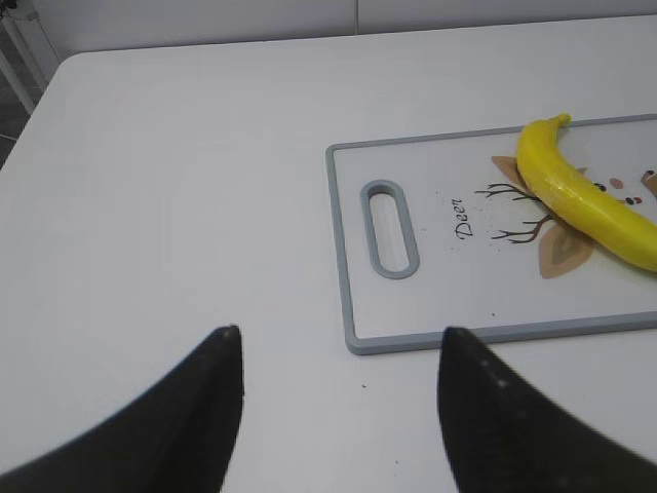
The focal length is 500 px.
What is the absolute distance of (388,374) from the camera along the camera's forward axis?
36.0cm

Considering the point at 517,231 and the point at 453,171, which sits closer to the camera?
the point at 517,231

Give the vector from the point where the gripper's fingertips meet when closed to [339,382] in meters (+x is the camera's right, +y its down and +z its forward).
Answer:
(0.003, 0.075, 0.237)

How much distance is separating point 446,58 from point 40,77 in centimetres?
141.6

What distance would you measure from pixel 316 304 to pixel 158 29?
0.452 m

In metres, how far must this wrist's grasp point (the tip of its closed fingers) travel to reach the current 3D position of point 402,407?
0.245

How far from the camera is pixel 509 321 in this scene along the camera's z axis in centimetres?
37.6

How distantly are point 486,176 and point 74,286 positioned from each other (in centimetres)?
37.5

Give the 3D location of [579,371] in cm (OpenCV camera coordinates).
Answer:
(17.3, 9.8, 35.6)

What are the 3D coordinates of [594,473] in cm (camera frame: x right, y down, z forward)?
(3.4, 3.1, 6.5)

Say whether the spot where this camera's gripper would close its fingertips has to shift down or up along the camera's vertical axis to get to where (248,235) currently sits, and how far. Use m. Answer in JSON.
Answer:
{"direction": "up", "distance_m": 0.029}

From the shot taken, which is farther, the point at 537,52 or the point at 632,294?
the point at 537,52

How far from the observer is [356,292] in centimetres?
39.9

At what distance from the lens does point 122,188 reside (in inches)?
19.45

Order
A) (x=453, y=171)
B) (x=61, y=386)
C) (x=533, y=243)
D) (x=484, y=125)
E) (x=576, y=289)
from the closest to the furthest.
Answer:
(x=61, y=386), (x=576, y=289), (x=533, y=243), (x=453, y=171), (x=484, y=125)

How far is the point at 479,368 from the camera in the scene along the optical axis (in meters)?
0.096

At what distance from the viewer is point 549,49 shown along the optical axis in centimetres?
61.1

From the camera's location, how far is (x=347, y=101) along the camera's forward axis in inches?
22.33

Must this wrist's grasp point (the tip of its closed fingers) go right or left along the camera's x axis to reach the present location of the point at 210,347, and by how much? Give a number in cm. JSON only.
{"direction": "left", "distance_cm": 2.7}

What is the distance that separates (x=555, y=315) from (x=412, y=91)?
0.303 meters

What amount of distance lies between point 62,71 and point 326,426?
1.824 ft

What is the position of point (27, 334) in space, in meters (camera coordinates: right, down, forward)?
(-0.236, 0.080, 0.395)

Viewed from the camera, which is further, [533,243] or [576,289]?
[533,243]

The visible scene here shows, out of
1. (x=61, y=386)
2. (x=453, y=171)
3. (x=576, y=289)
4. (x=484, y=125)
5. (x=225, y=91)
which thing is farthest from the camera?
(x=225, y=91)

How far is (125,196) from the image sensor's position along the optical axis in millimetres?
486

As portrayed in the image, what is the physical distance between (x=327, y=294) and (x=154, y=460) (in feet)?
1.111

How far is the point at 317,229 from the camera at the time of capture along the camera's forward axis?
448 millimetres
